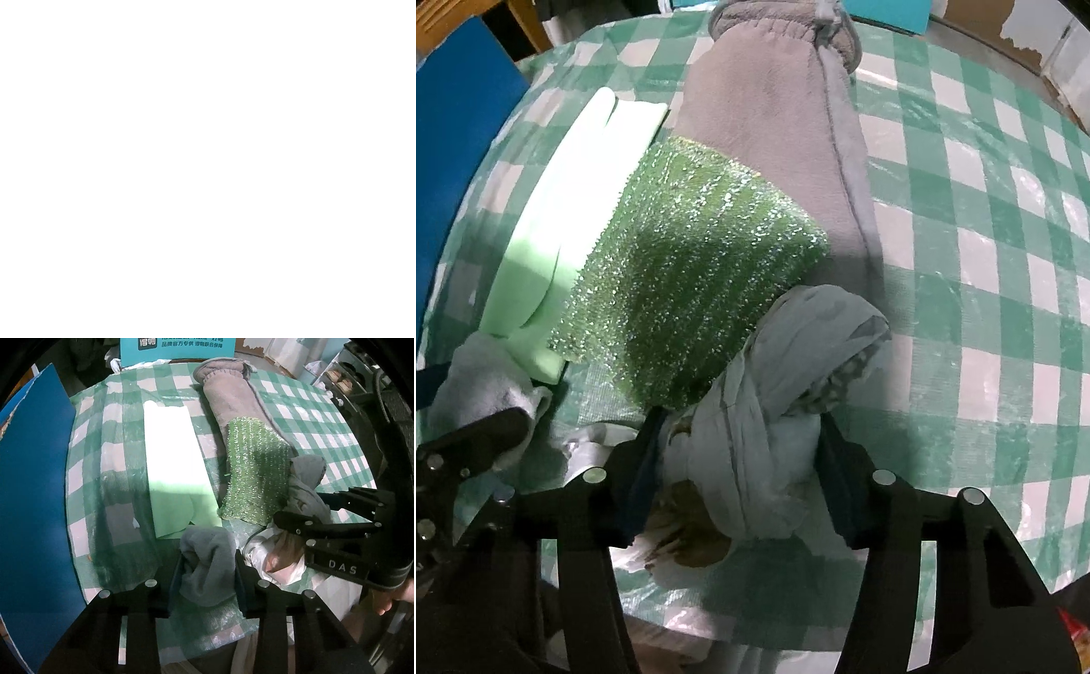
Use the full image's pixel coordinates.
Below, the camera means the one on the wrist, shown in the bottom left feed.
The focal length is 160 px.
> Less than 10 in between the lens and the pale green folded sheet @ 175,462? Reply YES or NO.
YES
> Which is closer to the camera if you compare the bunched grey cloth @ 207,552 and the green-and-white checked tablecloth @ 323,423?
bunched grey cloth
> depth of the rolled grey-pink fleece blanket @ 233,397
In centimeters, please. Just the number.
14.5
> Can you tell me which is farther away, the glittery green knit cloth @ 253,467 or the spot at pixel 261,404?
spot at pixel 261,404
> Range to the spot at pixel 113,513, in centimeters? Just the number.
12.2
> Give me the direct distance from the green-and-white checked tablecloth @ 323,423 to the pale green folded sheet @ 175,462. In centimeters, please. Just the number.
35.7
